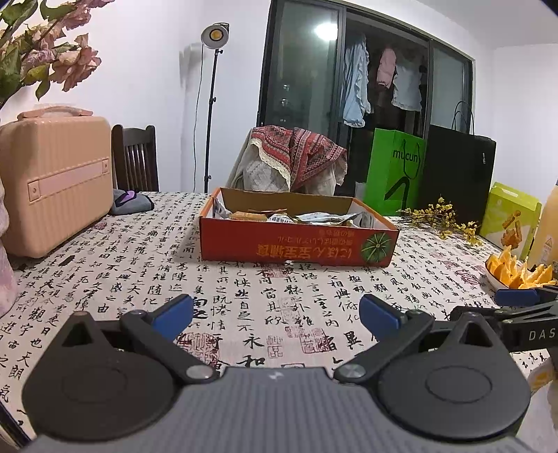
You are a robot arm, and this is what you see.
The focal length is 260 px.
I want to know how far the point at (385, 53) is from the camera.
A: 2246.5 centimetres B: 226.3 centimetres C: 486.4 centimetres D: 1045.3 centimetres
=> B
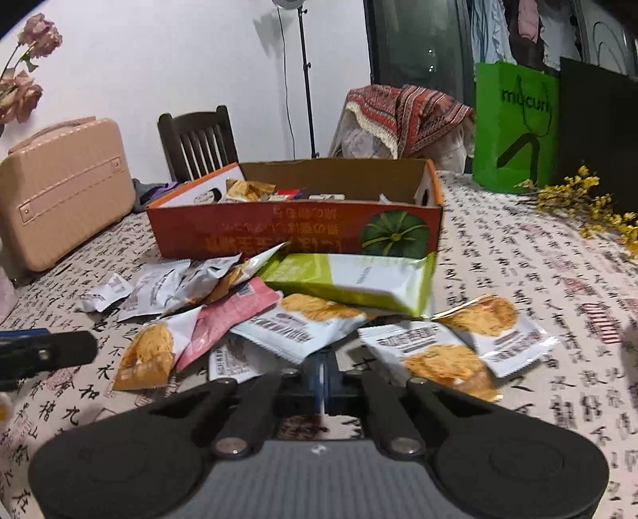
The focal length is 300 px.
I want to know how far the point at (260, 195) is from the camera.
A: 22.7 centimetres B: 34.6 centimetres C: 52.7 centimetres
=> B
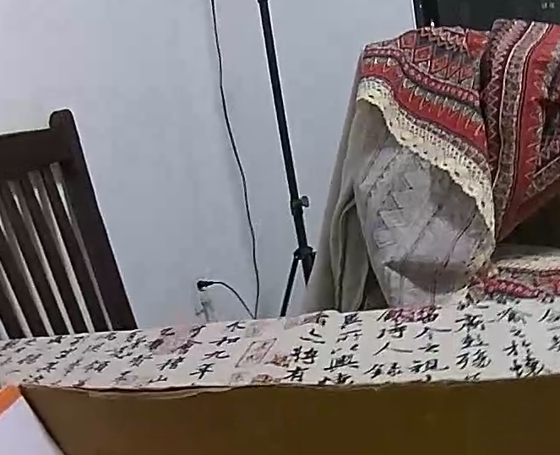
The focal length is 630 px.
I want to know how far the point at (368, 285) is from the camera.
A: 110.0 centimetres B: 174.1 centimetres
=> A
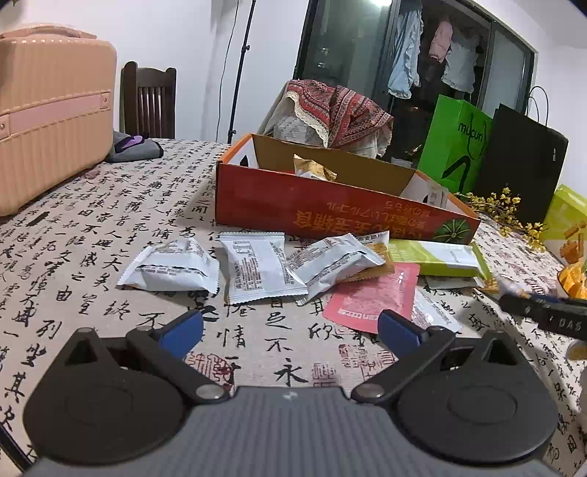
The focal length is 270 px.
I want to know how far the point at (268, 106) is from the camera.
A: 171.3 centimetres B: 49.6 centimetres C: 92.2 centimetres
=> A
